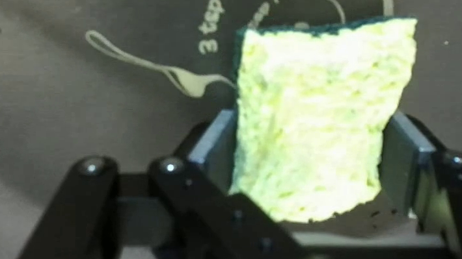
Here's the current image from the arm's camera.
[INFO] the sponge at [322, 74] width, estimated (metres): 0.05
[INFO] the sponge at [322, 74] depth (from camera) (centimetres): 13
